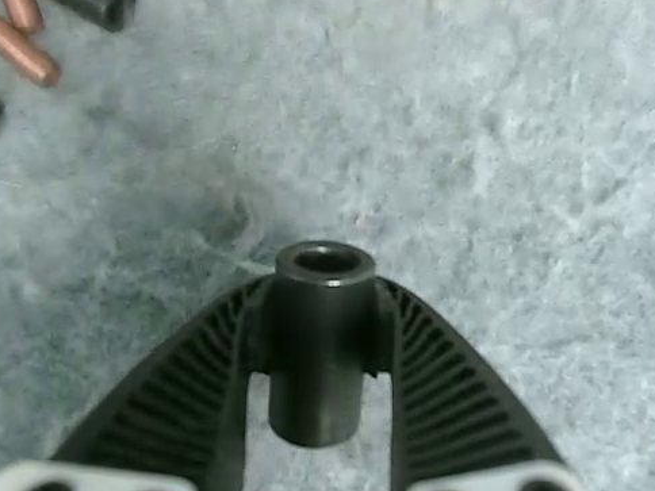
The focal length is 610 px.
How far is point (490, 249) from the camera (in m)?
0.193
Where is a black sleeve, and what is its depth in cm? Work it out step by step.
Location: (317, 375)
Opposite edges: (321, 447), (328, 242)
Span in the image = √((328 - 321)² + (447 - 242)²) = 205 px
Real span ≈ 3.8 cm
Depth = focal length × real span / span in the image = 610 × 3.8 / 205 = 11.3 cm
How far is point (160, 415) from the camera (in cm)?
8.2
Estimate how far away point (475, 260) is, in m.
0.191
